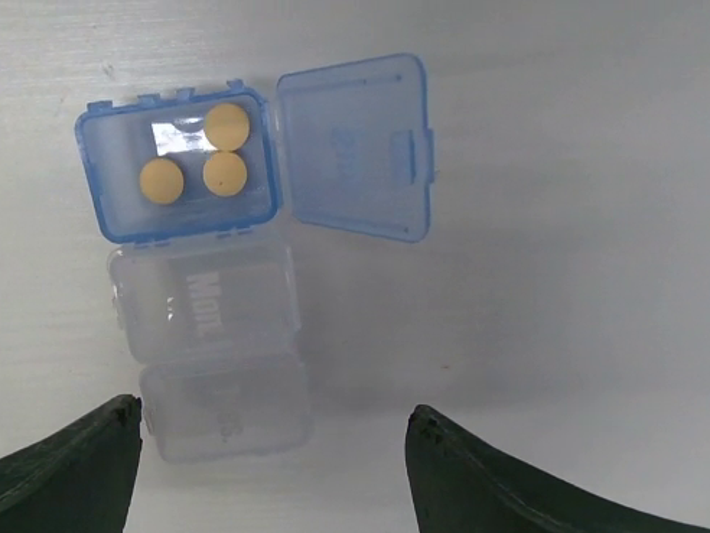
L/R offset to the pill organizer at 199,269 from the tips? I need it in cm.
Left: 1.8 cm.
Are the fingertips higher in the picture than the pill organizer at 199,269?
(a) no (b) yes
(a)
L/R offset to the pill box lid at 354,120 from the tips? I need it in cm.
Right: 2.0 cm.
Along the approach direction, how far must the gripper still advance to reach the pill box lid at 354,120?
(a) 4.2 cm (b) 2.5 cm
(a)
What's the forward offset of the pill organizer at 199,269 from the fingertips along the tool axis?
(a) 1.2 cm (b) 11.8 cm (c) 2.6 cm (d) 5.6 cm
(c)
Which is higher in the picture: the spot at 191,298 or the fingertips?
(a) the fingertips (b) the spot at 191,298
(b)
